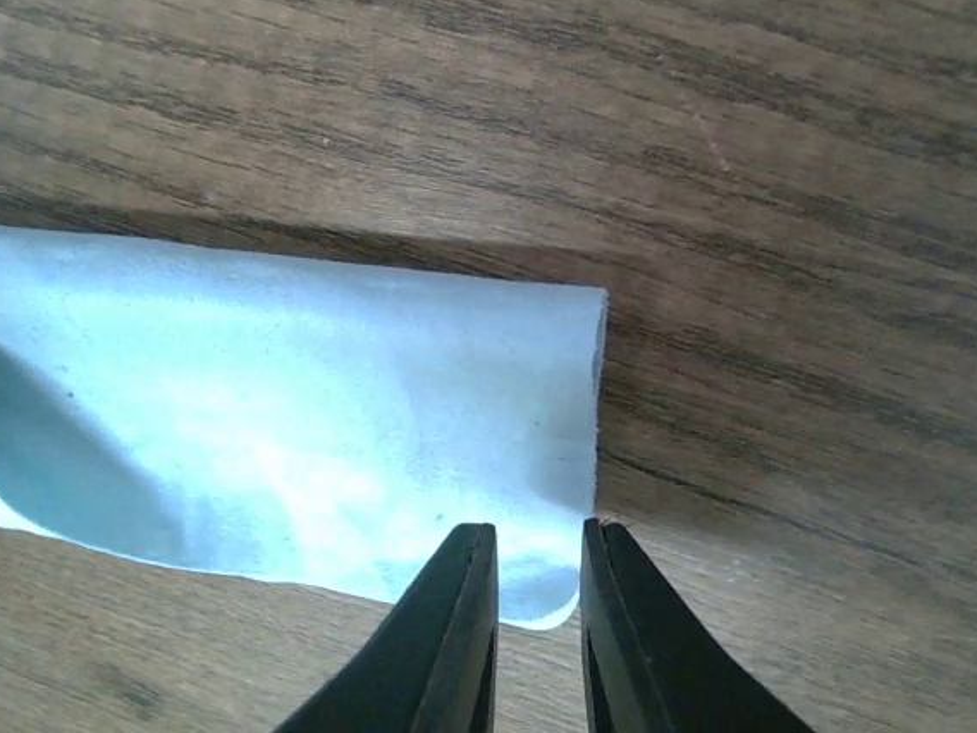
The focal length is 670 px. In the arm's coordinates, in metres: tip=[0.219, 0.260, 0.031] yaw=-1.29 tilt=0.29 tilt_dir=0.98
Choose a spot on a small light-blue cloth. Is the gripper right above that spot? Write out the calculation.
Small light-blue cloth: at (238, 413)
Where the gripper would land: (556, 508)
Gap right in the image ≈ -0.056 m
Gap up in the image ≈ 0.013 m
Image right, in the arm's axes = (cos(yaw), sin(yaw)) = (cos(-1.29), sin(-1.29)) = (0.277, -0.961)
Image up, in the arm's axes = (-sin(yaw), cos(yaw)) = (0.961, 0.277)
Move = gap right × image right + gap up × image up = -0.056 × (0.277, -0.961) + 0.013 × (0.961, 0.277) = (-0.003, 0.057) m
New position = tip + move = (0.219, 0.260) + (-0.003, 0.057) = (0.216, 0.317) m
Distance to move = √((-0.003)² + 0.057²) = 0.057 m
Lined up (within 0.02 m)? 0.057 ≥ 0.02, so no
